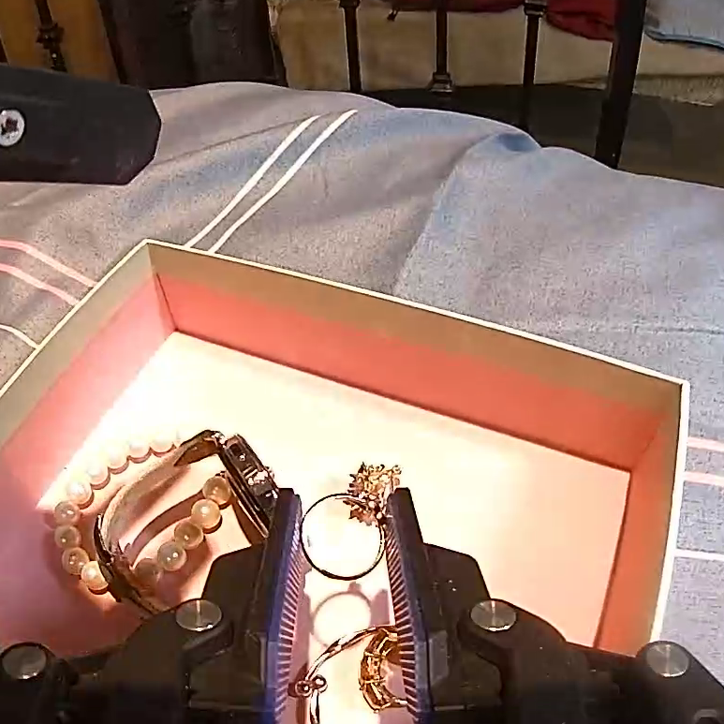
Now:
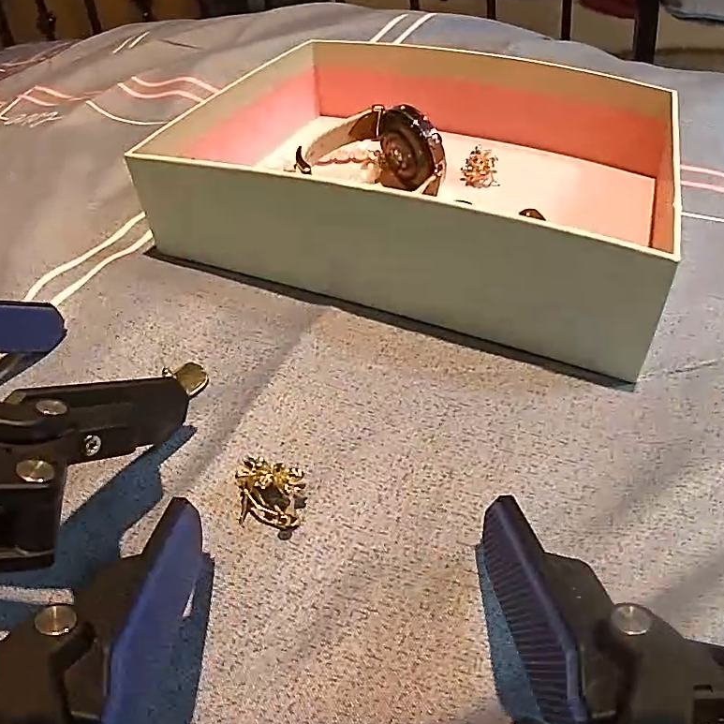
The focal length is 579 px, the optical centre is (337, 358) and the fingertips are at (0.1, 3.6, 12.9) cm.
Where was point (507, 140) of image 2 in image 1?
[426, 407]
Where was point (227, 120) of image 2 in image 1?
[38, 402]
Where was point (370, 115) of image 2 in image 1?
[203, 439]
